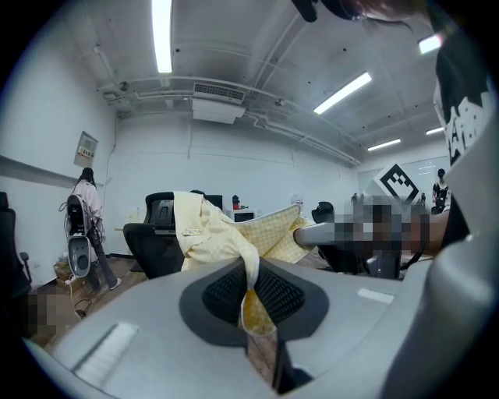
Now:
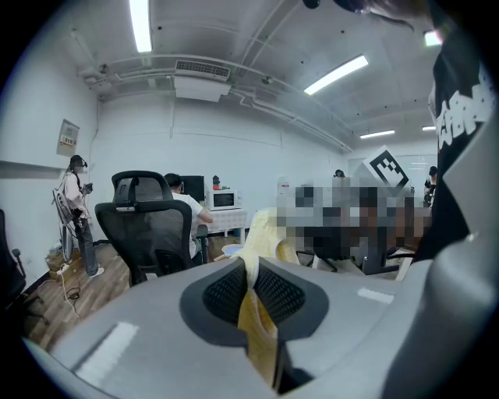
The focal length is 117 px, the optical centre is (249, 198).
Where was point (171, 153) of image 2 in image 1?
[189, 173]
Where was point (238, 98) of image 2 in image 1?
[252, 120]
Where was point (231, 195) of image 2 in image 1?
[251, 214]
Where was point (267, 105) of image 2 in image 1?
[278, 126]
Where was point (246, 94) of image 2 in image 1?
[260, 116]
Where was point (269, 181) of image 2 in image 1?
[283, 199]
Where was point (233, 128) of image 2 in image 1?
[247, 149]
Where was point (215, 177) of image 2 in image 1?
[235, 196]
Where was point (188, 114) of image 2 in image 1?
[204, 135]
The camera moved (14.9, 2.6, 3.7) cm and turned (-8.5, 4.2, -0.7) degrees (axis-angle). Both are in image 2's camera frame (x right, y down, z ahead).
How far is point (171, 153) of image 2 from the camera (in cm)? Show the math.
In image 1: (189, 173)
Lens distortion: too large to triangulate
Depth by eye ≈ 196.3 cm
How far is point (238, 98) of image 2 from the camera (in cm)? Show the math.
In image 1: (252, 120)
Lens distortion: too large to triangulate
Depth by eye ≈ 221.7 cm
